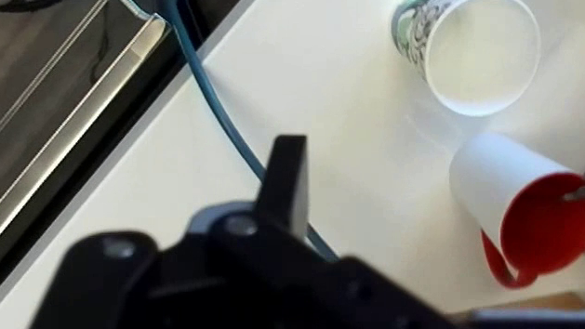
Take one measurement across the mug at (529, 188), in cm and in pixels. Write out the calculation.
True size ≈ 12.6 cm
Endpoints: (489, 133), (578, 257)
Size in the image = √((578 - 489)² + (257 - 133)²) = 153 px
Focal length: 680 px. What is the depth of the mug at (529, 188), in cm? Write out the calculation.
Distance = focal length · true size / size in the image = 680 · 12.6 / 153 = 56.0 cm
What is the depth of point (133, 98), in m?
0.567
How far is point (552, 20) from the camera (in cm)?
60.5
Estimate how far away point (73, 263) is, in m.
0.104
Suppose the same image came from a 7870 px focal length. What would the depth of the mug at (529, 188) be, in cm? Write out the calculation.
Distance = focal length · true size / size in the image = 7870 · 12.6 / 153 = 648.1 cm
